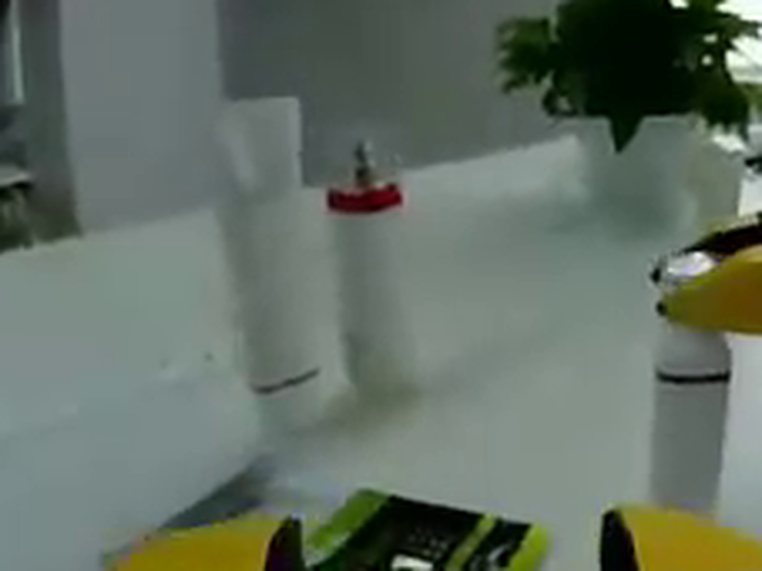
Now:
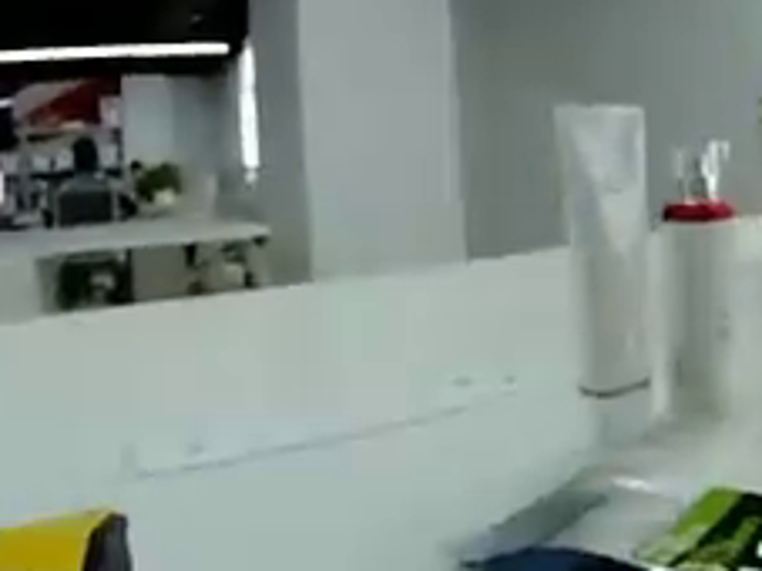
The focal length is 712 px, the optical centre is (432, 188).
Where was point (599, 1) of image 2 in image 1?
out of view
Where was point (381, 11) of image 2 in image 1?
out of view
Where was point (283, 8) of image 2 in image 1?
out of view
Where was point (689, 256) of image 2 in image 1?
[354, 245]
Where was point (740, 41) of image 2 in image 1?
out of view
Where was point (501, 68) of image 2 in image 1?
out of view
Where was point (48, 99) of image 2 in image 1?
out of view
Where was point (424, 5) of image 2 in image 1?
out of view
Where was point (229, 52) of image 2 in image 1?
out of view
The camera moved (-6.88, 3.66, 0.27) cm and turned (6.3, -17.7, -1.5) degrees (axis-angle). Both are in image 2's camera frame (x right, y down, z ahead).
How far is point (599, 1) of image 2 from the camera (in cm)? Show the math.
Same point in image 1: out of view, so can't triangulate
Depth ≈ 297.8 cm
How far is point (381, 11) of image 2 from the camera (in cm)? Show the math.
Same point in image 1: out of view, so can't triangulate
Depth ≈ 297.8 cm
